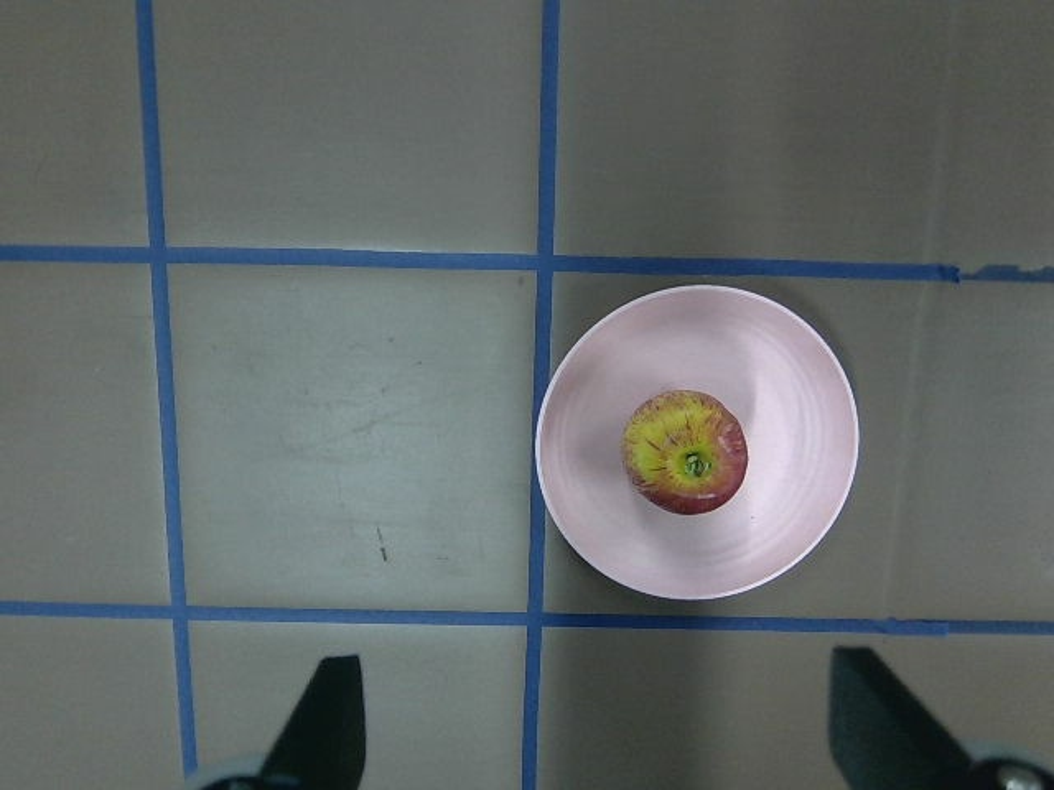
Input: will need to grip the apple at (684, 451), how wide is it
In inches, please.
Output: 2.8 inches wide.
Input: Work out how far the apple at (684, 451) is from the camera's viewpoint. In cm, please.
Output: The camera is 42.5 centimetres from the apple at (684, 451).
